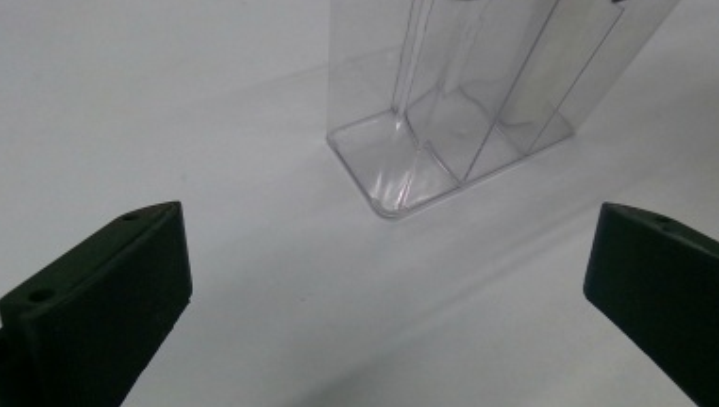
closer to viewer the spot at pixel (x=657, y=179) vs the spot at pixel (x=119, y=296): the spot at pixel (x=119, y=296)
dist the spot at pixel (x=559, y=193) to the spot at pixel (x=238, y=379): 165 millimeters
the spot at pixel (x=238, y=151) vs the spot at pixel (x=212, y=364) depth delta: 54 millimeters
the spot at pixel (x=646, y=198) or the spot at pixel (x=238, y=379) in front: the spot at pixel (x=238, y=379)
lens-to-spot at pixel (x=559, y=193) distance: 200 millimeters
